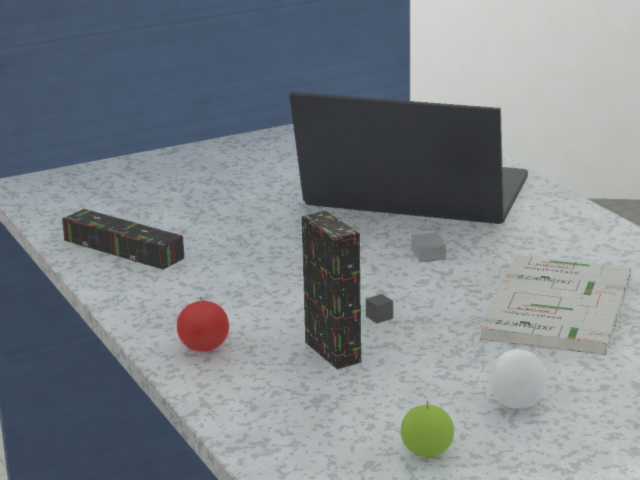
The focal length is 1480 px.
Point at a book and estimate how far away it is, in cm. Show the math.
Pixel: (557, 304)
Opposite edges: (496, 295), (619, 311)
Size in pixels = √((619 − 496)² + (311 − 295)²) = 124 px
Actual size ≈ 16.5 cm
Distance from the camera = focal length × actual size / size in pixels = 1480 × 16.5 / 124 = 196.9 cm
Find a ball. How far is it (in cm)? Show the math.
Pixel: (518, 379)
Opposite edges: (489, 379), (547, 379)
Size in pixels = 547 − 489 = 58 px
Actual size ≈ 6.8 cm
Distance from the camera = focal length × actual size / size in pixels = 1480 × 6.8 / 58 = 173.5 cm
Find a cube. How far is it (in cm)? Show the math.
Pixel: (379, 308)
Opposite edges: (378, 295), (380, 322)
Size in pixels = √((380 − 378)² + (322 − 295)²) = 27 px
Actual size ≈ 3.6 cm
Distance from the camera = focal length × actual size / size in pixels = 1480 × 3.6 / 27 = 197.3 cm
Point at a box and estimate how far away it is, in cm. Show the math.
Pixel: (123, 238)
Opposite edges: (118, 256), (128, 221)
Size in pixels = √((128 − 118)² + (256 − 221)²) = 36 px
Actual size ≈ 5.6 cm
Distance from the camera = focal length × actual size / size in pixels = 1480 × 5.6 / 36 = 230.2 cm
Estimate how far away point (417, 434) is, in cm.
163.8
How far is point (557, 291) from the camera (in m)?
2.014
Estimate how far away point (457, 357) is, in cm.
188.3
